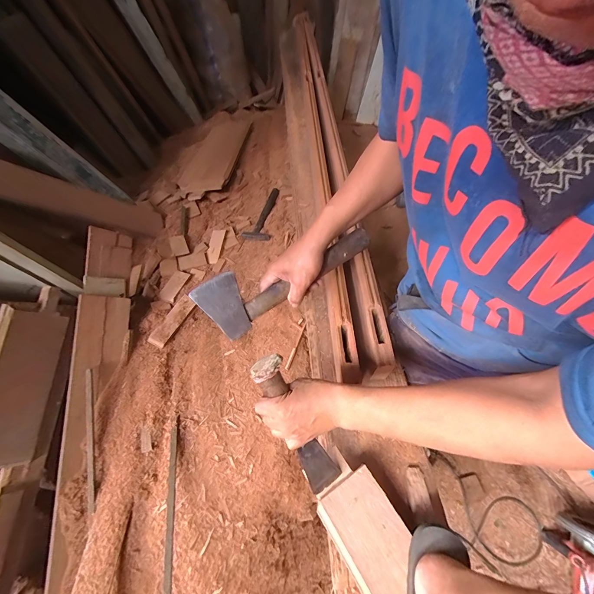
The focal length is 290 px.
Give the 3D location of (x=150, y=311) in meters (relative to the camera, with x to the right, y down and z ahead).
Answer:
(-0.395, 0.039, 0.779)

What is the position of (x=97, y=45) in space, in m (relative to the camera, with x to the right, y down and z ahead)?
(-0.978, -1.231, 1.414)

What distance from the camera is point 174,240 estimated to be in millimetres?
944

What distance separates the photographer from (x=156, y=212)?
3.501 ft

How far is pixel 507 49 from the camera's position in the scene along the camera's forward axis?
135mm

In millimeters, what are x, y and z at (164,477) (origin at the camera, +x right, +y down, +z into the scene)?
(-294, 401, 642)

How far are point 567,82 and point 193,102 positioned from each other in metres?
2.442

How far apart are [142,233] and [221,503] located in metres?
0.854

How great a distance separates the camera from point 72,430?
0.638m

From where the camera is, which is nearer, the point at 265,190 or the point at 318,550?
the point at 318,550

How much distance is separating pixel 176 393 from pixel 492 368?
0.642 meters

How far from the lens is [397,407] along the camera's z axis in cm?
34.2

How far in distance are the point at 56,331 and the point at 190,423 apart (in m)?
0.358

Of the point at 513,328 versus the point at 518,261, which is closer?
the point at 518,261

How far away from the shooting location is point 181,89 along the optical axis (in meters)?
1.937

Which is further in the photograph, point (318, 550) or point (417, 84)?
point (318, 550)

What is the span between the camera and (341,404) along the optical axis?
15.65 inches

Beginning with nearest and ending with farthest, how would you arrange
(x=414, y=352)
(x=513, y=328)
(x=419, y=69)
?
1. (x=419, y=69)
2. (x=513, y=328)
3. (x=414, y=352)

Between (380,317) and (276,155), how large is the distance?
1.050 m

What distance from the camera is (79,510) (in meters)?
0.629

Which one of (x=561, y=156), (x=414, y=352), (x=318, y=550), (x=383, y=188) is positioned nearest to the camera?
(x=561, y=156)

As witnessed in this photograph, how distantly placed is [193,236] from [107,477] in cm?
69.9

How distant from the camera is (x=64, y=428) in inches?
24.65
